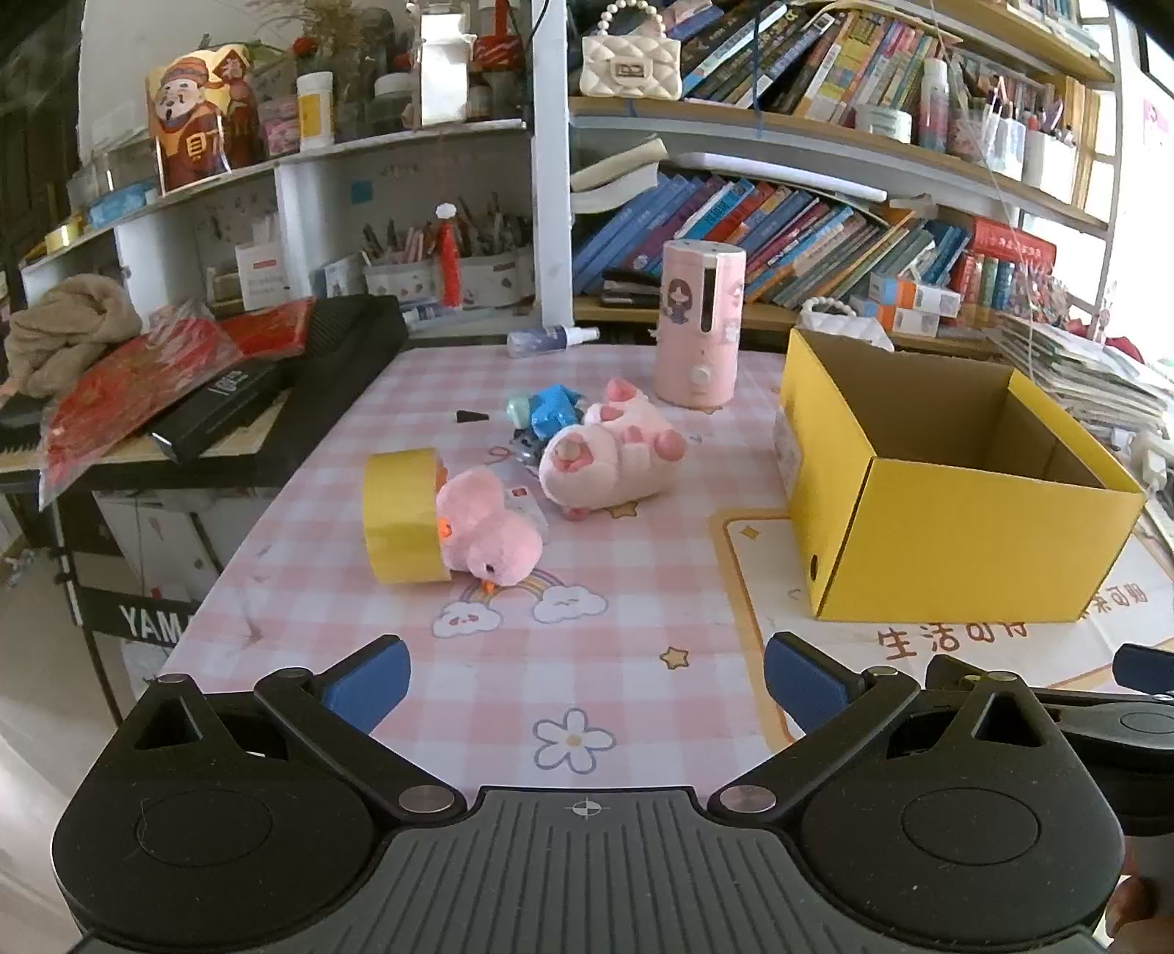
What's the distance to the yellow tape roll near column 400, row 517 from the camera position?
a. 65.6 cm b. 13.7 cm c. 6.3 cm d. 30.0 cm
d. 30.0 cm
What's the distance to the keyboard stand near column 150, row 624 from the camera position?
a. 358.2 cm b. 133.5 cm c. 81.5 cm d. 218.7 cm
c. 81.5 cm
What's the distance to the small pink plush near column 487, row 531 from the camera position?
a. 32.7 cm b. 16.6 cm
a. 32.7 cm
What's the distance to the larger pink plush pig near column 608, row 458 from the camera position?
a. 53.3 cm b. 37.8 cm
b. 37.8 cm
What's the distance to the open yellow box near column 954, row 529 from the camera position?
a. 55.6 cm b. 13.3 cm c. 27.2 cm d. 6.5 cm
c. 27.2 cm
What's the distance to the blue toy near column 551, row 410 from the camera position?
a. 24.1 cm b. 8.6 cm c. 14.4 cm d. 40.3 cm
d. 40.3 cm
